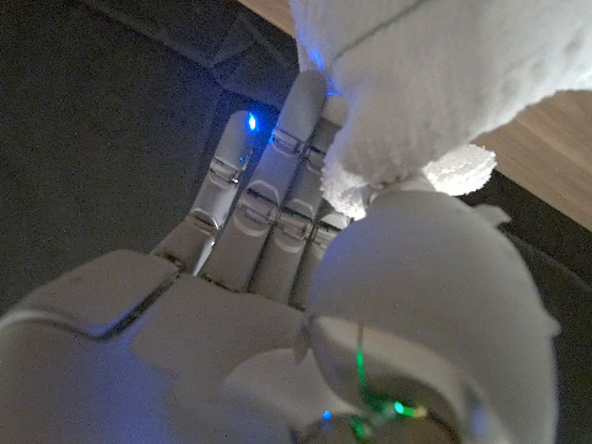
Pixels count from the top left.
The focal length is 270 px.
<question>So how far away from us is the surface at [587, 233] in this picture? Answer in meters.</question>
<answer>Around 0.514 m</answer>
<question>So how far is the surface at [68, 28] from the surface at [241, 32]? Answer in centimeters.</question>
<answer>Around 25.3 cm</answer>
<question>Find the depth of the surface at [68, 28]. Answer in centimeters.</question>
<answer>Around 39.2 cm</answer>
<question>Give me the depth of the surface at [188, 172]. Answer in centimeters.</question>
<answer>Around 44.2 cm</answer>
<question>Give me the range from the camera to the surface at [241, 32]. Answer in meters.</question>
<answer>Around 0.401 m</answer>
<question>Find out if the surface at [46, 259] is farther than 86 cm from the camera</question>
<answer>No</answer>
